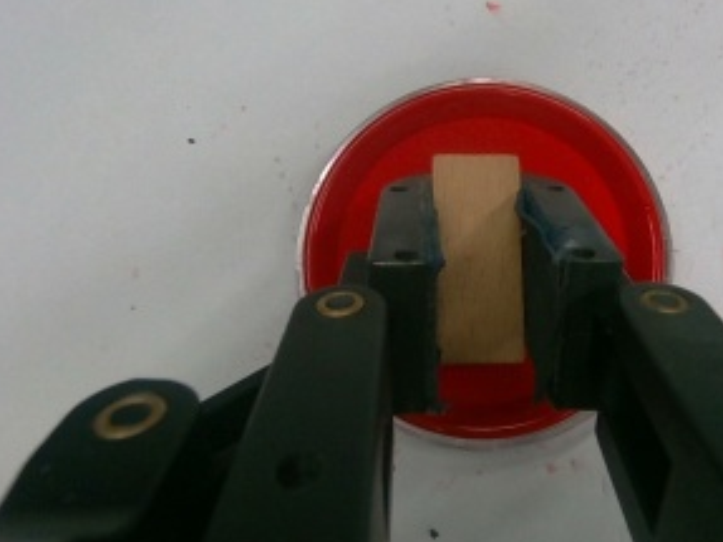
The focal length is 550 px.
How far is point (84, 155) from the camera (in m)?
0.145
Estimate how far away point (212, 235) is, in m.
0.138
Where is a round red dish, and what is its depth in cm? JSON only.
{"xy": [472, 117], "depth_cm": 12.4}
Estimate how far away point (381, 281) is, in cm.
8.1
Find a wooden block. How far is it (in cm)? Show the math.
Location: (474, 177)
Endpoints: (476, 154), (480, 361)
Size in the image = sqrt((480 - 476)^2 + (361 - 154)^2) = 207 px
True size ≈ 3.8 cm
Depth = focal length * true size / size in the image = 550 * 3.8 / 207 = 10.1 cm
